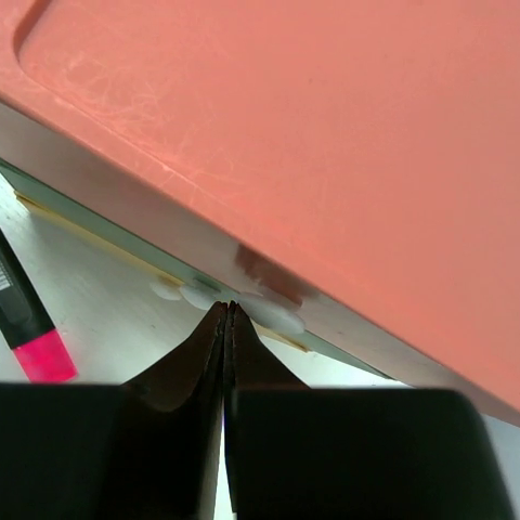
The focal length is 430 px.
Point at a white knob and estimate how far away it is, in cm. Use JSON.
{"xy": [263, 311], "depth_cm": 13.0}
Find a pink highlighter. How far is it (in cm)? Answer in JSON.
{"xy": [25, 324], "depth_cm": 25.0}
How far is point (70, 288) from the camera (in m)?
0.275
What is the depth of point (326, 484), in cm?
2.9
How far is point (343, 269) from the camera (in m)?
0.093
